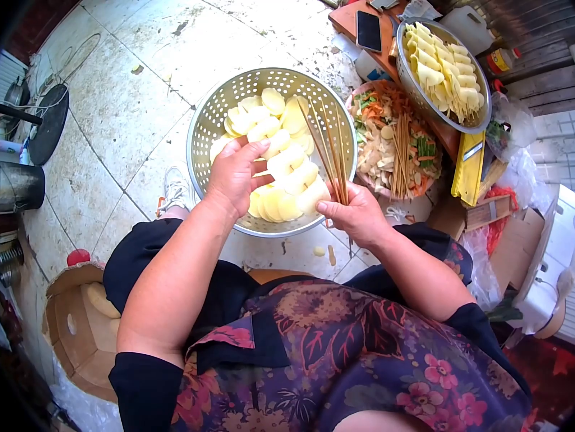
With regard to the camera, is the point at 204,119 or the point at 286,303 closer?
the point at 286,303

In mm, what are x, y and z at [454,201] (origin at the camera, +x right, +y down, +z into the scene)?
(634, -51, 671)

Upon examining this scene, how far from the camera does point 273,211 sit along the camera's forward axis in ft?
1.482

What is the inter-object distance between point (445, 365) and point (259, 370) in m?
0.183

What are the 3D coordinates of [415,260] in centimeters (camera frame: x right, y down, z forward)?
(19.0, 6.9, 28.6)

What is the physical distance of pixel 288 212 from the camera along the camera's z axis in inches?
18.07

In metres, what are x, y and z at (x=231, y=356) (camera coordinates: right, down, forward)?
(-0.059, 0.141, 0.187)

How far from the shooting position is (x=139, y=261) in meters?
0.242

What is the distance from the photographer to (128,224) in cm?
66.6

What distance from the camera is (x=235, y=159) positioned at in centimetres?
27.0

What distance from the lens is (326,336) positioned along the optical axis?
0.716ft

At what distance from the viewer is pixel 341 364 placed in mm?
192

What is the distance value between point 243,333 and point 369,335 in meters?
0.137

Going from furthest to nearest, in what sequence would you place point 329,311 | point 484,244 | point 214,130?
point 484,244
point 214,130
point 329,311

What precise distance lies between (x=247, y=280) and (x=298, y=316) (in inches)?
9.06

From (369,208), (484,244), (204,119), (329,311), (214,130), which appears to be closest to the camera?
(329,311)

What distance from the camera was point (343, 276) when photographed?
79.3 cm

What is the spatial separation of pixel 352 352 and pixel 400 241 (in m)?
0.177

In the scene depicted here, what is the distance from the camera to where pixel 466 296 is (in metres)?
0.254

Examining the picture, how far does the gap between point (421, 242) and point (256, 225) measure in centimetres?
33.8

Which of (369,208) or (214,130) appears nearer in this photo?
(369,208)

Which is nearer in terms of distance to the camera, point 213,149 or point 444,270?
point 444,270

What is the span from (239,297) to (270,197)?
0.673 ft
